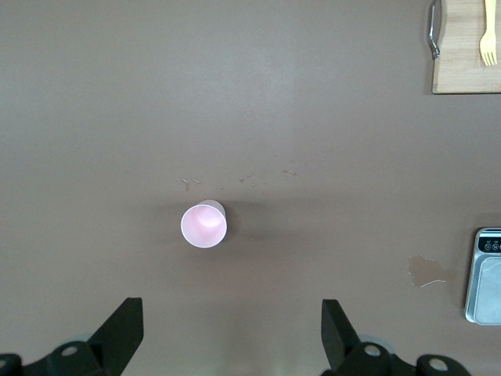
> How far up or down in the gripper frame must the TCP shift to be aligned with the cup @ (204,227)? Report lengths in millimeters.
down 42
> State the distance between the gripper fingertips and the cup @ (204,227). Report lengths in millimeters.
420
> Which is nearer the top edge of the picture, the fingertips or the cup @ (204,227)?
the cup @ (204,227)
